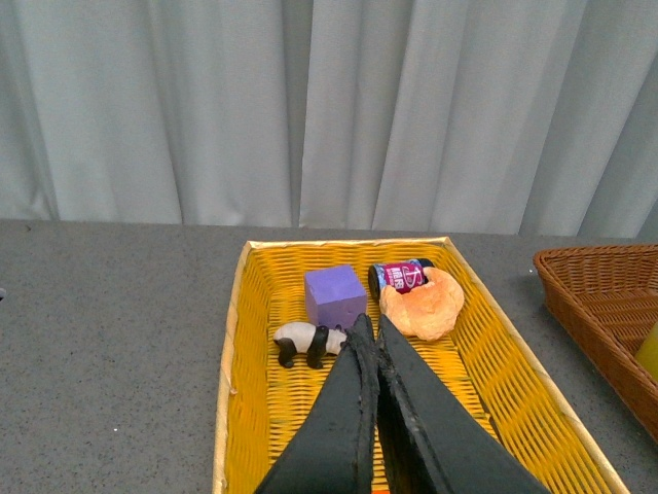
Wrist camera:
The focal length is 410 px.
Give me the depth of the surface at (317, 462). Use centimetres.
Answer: 5.8 centimetres
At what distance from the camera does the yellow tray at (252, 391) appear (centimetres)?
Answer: 37.1 centimetres
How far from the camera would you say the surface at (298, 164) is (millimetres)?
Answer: 646 millimetres
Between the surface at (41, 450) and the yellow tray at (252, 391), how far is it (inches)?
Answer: 7.3 inches
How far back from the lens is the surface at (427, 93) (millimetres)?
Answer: 565 millimetres
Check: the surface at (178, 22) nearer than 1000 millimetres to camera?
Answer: yes
